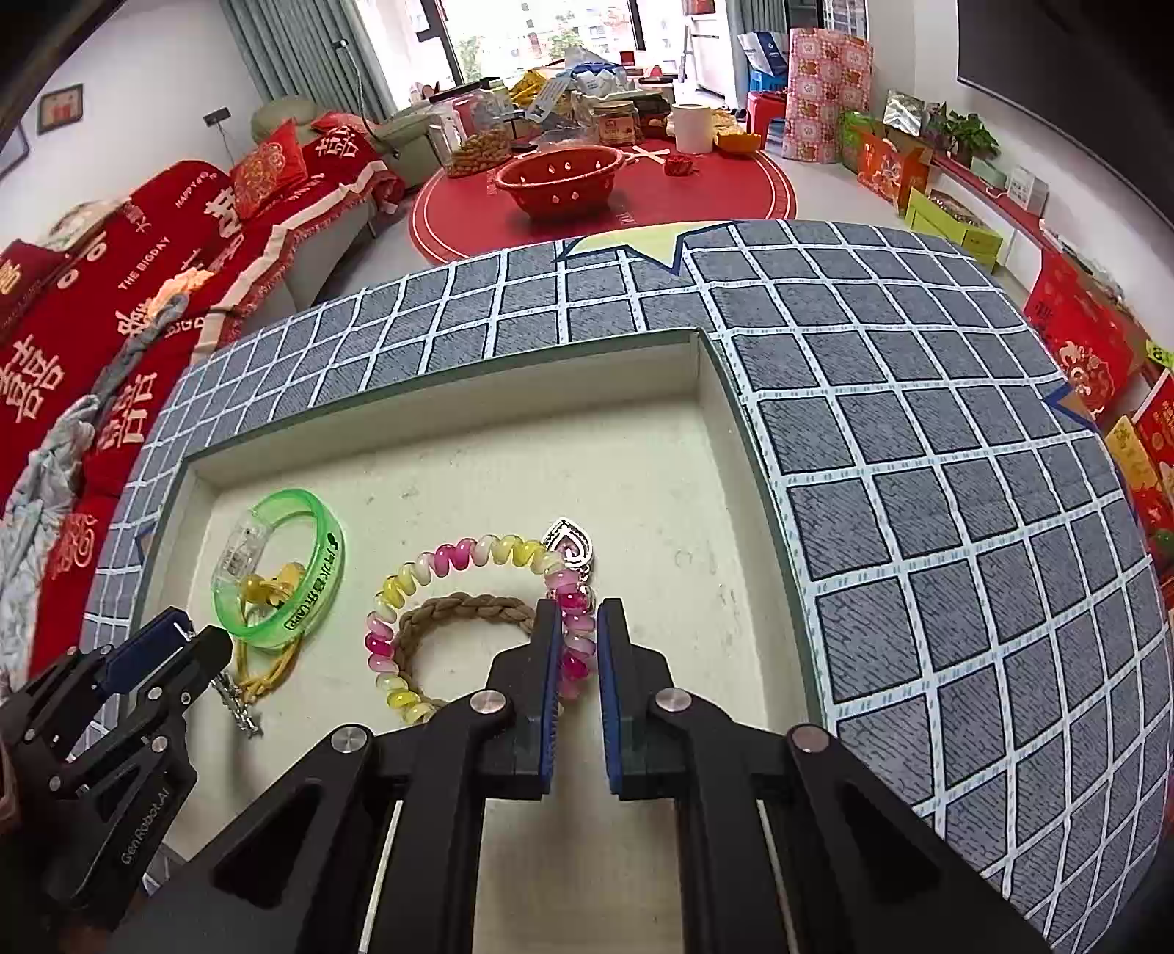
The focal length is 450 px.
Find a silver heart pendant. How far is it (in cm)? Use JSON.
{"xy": [569, 547], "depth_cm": 14.8}
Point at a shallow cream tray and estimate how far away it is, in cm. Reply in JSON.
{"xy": [705, 381], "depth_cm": 16.2}
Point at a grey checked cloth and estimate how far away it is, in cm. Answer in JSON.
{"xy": [918, 455], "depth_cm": 15.0}
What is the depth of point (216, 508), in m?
0.210
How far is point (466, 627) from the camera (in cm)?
14.6
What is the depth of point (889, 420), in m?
0.161
